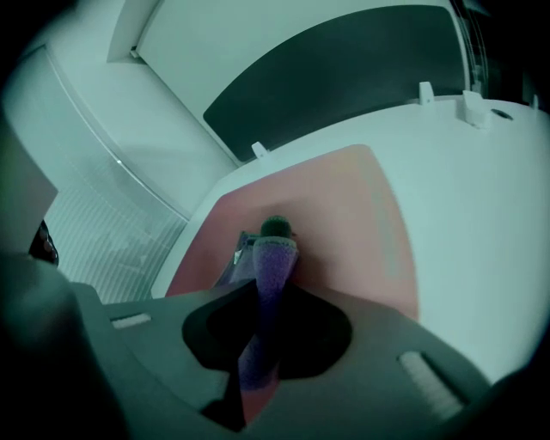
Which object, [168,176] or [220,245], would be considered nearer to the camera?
[220,245]

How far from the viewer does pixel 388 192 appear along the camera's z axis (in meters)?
0.123

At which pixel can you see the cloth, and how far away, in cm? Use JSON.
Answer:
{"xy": [267, 293], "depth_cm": 8.7}

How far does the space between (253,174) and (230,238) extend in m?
0.235

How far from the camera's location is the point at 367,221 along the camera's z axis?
0.122 metres

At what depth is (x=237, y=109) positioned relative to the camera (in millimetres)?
320

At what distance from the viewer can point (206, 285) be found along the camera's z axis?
0.200m

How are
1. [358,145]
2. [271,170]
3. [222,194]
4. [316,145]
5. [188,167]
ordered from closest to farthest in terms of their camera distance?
[358,145]
[316,145]
[271,170]
[222,194]
[188,167]

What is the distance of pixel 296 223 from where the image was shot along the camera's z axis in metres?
0.177

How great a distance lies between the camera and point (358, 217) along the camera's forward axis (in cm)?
13.1

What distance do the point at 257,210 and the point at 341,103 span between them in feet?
1.137

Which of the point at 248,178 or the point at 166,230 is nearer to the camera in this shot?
the point at 248,178

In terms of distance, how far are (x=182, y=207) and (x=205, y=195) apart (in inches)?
5.08

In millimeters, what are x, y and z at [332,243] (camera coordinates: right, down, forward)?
(63, 28, 133)

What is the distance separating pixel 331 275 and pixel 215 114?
1.705 feet

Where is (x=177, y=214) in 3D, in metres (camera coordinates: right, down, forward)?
(-0.432, -0.014, 0.508)

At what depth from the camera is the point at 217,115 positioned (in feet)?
1.129

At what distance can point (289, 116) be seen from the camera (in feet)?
1.029
